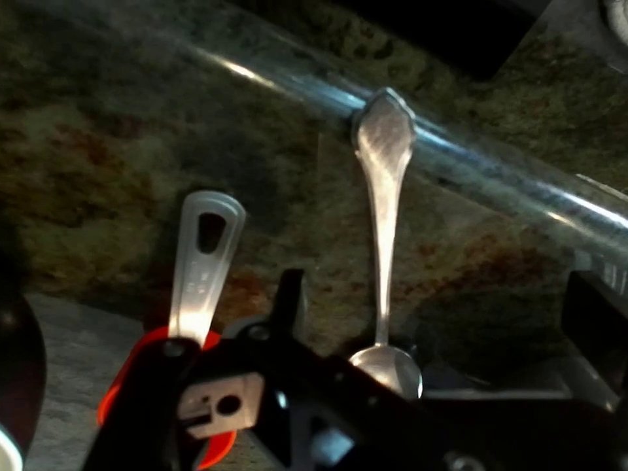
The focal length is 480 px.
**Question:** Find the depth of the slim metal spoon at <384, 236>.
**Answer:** 164 millimeters

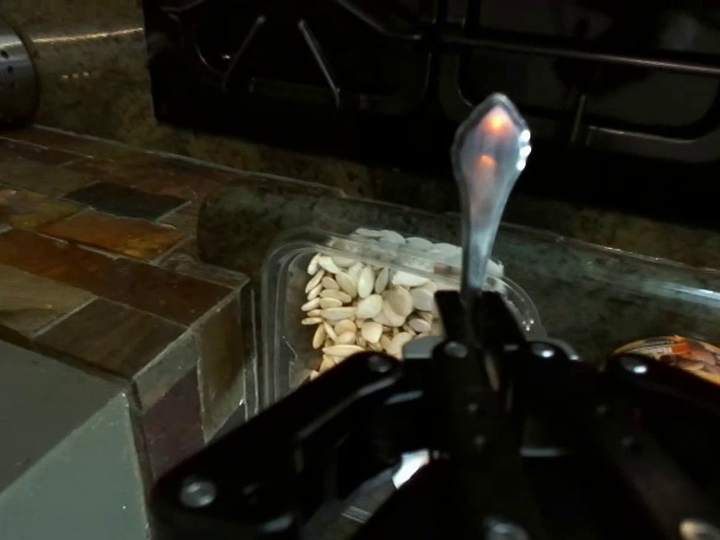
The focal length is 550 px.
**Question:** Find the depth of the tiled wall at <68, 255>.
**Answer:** 382 millimeters

